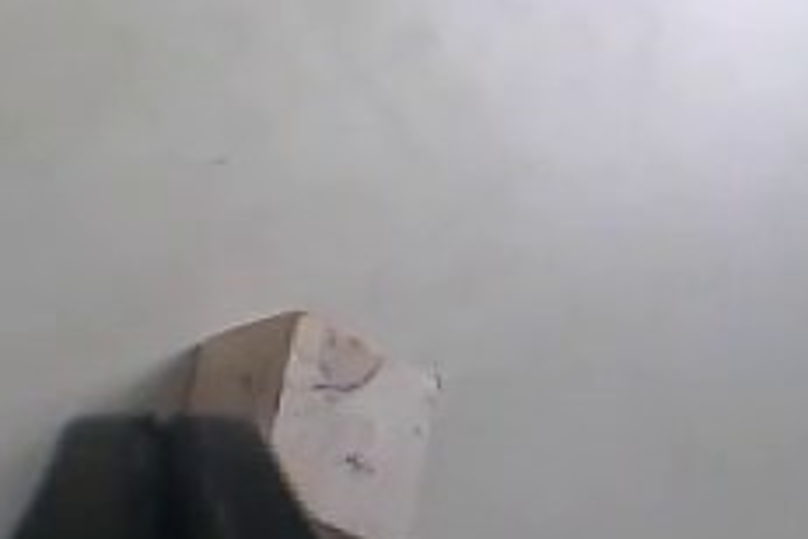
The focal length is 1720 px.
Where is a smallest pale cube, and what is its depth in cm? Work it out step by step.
Pixel: (344, 411)
Edges: (242, 326), (417, 497)
Apparent span = √((417 - 242)² + (497 - 326)²) = 245 px
Real span ≈ 5.1 cm
Distance from the camera = focal length × real span / apparent span = 1720 × 5.1 / 245 = 35.8 cm
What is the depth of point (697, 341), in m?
0.477
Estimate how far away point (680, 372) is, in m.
0.470
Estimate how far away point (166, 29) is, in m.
0.415
